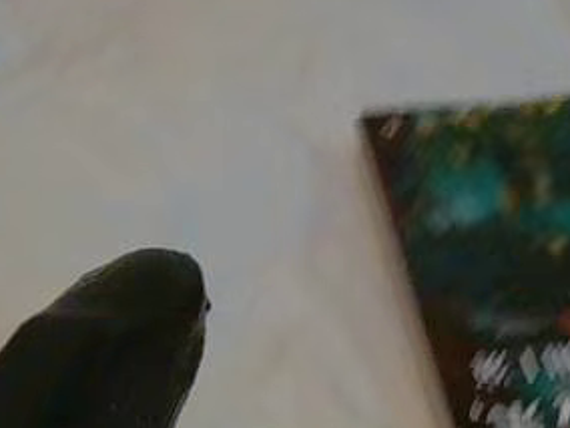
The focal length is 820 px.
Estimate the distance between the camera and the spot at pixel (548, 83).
34.2 cm
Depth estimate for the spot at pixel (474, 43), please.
37.0 cm
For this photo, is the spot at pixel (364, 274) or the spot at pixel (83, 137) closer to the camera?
The spot at pixel (364, 274)
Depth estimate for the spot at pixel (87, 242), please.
28.8 cm
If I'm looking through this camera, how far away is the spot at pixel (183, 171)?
31.3 cm
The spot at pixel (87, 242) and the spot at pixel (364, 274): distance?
9.5 cm
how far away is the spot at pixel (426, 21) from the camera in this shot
38.6 cm
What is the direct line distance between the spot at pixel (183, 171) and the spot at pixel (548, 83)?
15.9 cm
